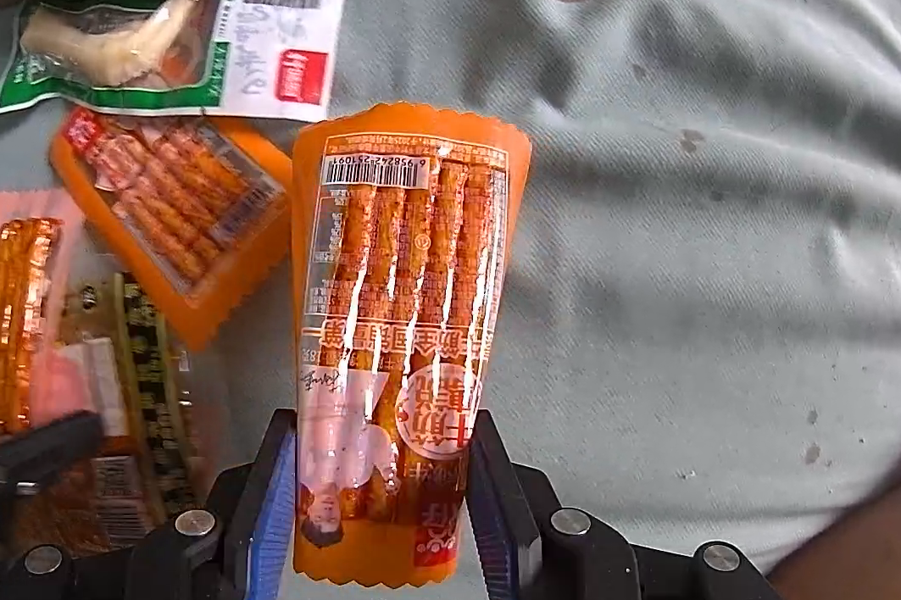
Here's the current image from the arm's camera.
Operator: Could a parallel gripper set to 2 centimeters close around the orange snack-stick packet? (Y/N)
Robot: N.
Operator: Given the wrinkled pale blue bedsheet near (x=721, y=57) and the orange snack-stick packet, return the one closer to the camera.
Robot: The orange snack-stick packet.
